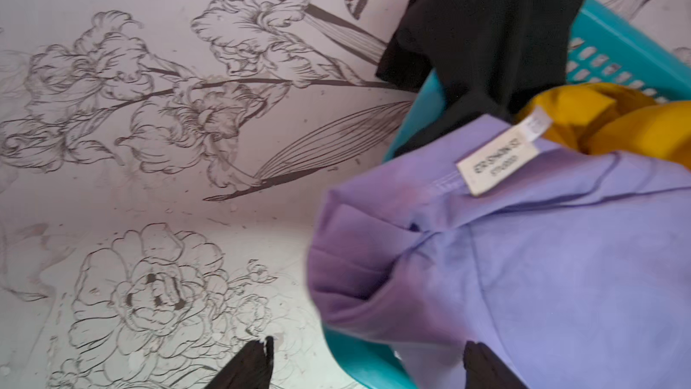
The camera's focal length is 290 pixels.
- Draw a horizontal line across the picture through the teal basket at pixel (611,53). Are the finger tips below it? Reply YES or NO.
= YES.
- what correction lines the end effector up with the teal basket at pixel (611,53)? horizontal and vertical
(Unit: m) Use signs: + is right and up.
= [0.158, 0.080]
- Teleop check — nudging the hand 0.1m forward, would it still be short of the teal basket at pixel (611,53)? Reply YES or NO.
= YES.
